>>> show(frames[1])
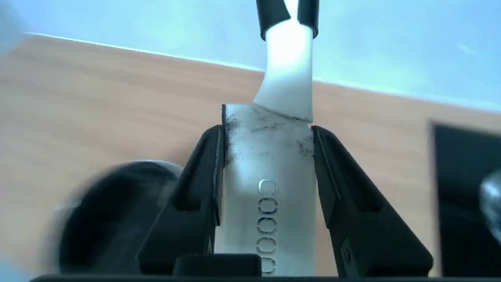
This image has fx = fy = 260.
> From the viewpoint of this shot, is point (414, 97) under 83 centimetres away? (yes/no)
Yes
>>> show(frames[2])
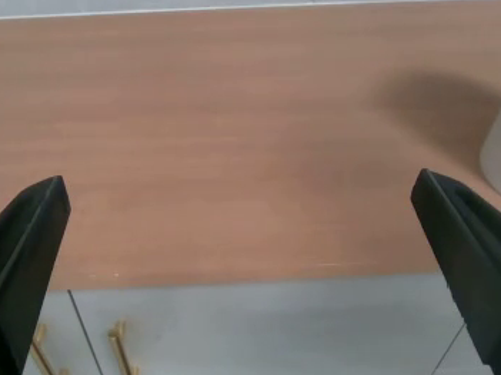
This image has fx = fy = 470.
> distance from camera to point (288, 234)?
43.1 centimetres
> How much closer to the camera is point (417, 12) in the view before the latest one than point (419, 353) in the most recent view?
10.3 centimetres
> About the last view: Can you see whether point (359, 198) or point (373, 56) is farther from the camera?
Point (373, 56)
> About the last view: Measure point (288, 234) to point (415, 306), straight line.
15.5 centimetres
